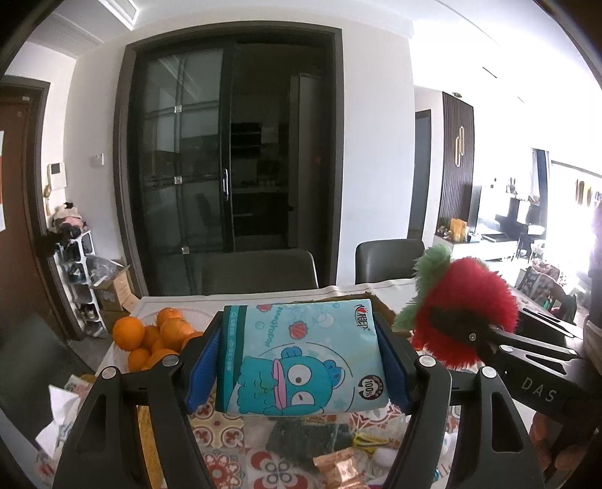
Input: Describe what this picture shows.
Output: A black gripper holds a soft pack with a cartoon character on it above a cluttered dining table with fruit, in a home with a sliding glass door behind, while a second black gripper on the right holds a fluffy object.
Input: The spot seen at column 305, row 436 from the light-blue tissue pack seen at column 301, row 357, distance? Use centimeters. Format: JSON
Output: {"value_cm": 29.2}
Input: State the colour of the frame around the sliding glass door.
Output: The frame around the sliding glass door is dark brown or black.
